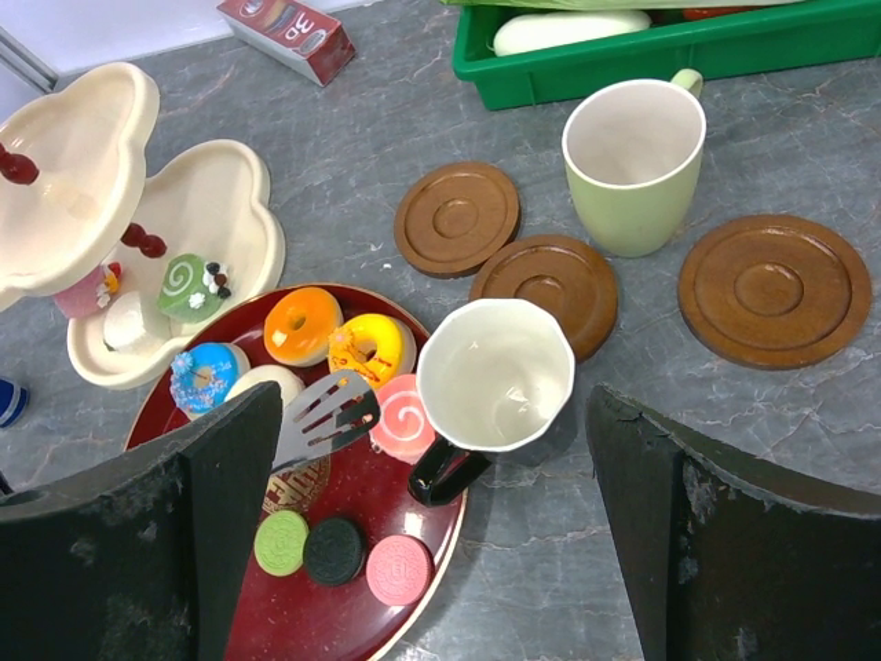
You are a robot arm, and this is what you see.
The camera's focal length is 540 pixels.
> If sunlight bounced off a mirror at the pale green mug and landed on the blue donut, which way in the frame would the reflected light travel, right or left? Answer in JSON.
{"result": "left"}
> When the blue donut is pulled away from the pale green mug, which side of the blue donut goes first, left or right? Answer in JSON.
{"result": "left"}
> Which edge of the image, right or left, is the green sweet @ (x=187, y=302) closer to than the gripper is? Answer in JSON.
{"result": "left"}
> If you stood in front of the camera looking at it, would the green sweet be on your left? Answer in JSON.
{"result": "no"}
